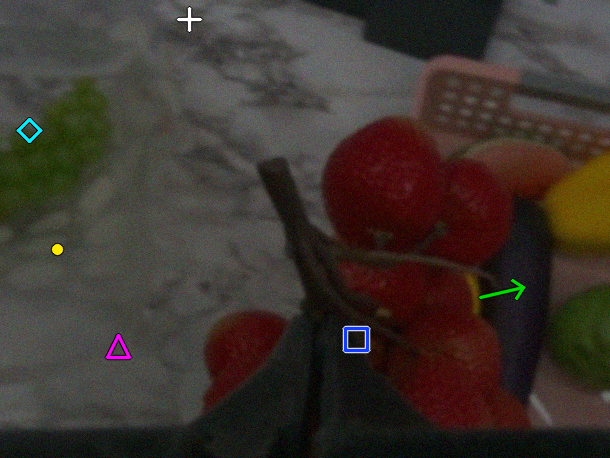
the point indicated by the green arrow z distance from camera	36.5 cm.
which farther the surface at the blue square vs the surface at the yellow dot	The surface at the yellow dot.
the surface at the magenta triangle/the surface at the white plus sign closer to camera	The surface at the magenta triangle.
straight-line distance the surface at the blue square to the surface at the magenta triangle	34.2 cm.
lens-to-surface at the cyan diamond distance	44.1 cm.
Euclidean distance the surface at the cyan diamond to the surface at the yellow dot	9.1 cm.
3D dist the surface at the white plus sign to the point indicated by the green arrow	34.9 cm.
